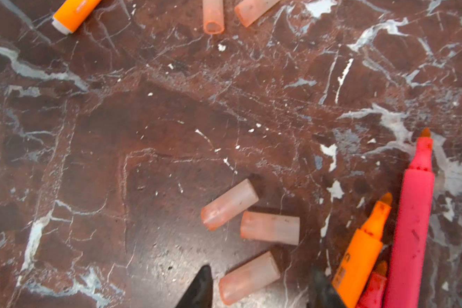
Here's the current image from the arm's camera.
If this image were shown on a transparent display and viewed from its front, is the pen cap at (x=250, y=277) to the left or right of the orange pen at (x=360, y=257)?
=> Left.
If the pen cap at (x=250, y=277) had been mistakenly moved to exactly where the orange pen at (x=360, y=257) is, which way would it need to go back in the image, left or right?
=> Left.
